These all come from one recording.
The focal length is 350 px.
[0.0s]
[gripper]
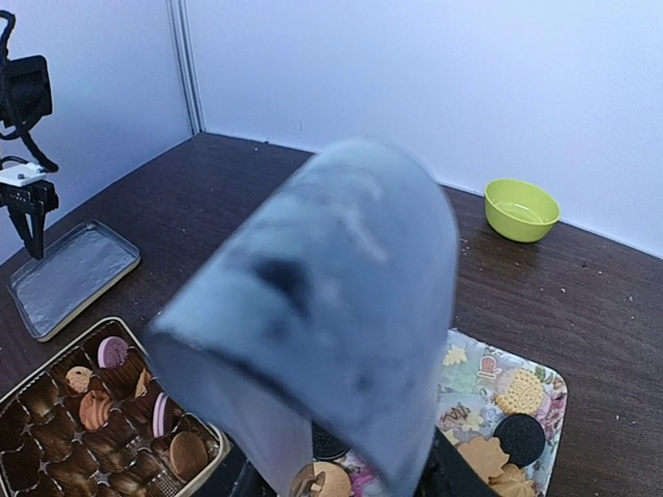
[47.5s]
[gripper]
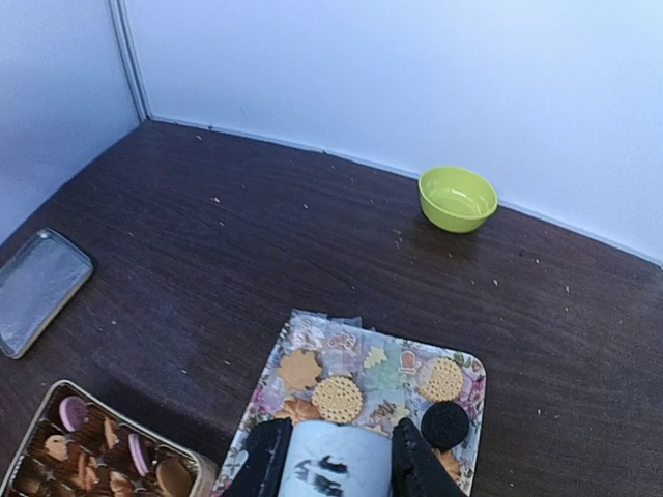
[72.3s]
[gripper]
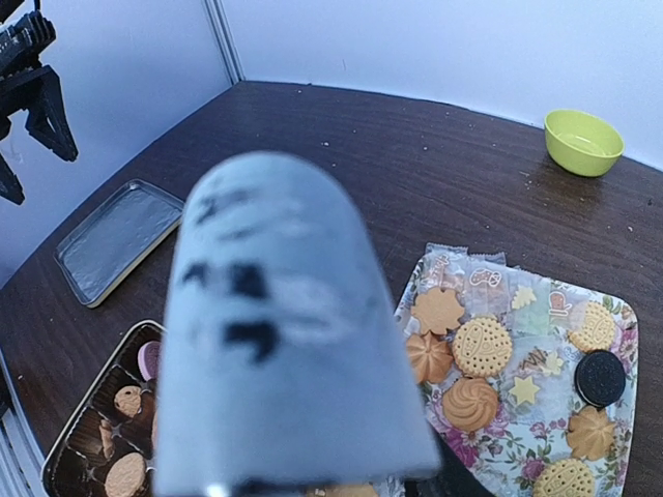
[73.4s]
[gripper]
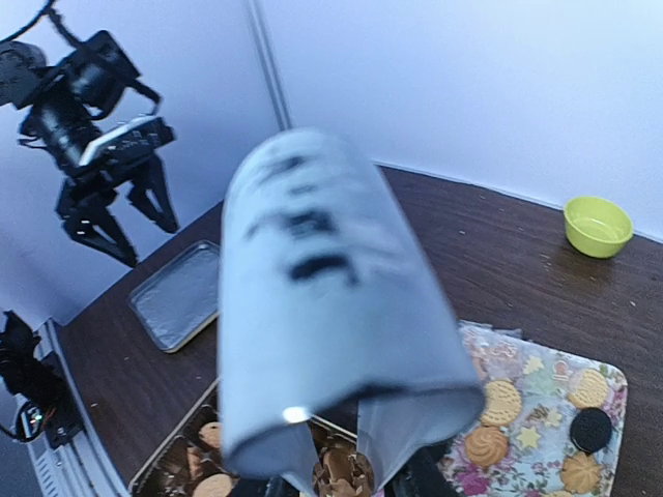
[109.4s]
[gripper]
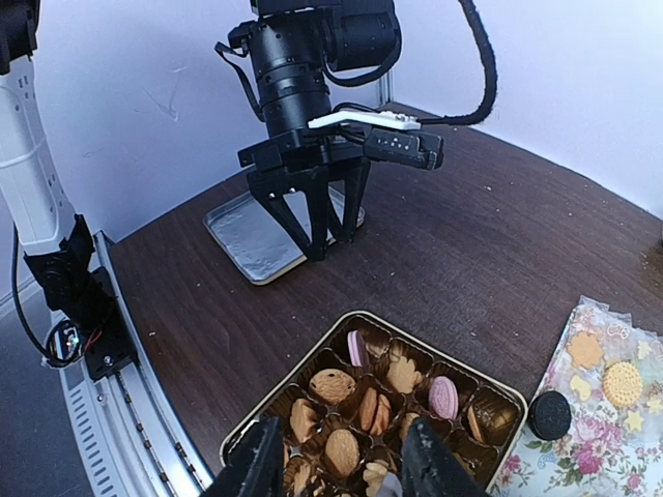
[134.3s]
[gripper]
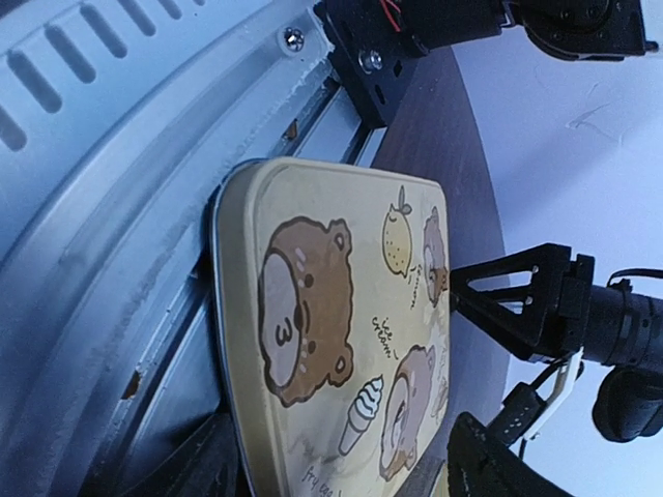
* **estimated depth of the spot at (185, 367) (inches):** 3.3
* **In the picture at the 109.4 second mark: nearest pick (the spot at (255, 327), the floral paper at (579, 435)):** floral paper at (579, 435)
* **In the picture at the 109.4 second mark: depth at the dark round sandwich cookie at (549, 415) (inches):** 9.6
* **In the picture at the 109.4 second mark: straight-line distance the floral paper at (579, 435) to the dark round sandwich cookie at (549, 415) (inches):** 1.8
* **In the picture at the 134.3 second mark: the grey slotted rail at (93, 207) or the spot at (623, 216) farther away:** spot at (623, 216)
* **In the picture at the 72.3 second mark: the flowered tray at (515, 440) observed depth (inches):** 7.9
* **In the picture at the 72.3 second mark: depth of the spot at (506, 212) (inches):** 13.8
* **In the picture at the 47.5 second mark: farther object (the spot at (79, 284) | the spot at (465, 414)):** spot at (79, 284)
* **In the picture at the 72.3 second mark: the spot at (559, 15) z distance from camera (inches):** 13.2
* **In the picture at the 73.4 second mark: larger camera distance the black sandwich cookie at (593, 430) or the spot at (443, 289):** spot at (443, 289)
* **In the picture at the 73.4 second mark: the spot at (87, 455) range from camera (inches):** 12.6
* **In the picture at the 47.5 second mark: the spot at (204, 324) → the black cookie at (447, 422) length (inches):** 10.8
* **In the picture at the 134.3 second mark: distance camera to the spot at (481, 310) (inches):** 9.3
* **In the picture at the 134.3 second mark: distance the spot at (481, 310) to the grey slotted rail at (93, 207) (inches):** 9.4
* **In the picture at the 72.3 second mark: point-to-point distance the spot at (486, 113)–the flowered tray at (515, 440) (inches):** 19.2
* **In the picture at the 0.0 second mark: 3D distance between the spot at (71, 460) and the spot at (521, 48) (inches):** 26.6
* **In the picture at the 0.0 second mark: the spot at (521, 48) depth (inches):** 15.4
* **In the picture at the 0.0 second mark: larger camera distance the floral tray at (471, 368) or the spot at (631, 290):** spot at (631, 290)
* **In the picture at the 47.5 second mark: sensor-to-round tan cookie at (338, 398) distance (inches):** 11.9
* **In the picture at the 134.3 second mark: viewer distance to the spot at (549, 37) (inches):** 5.5
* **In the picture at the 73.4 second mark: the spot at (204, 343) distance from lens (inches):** 17.5
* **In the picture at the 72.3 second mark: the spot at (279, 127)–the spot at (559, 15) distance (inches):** 18.1
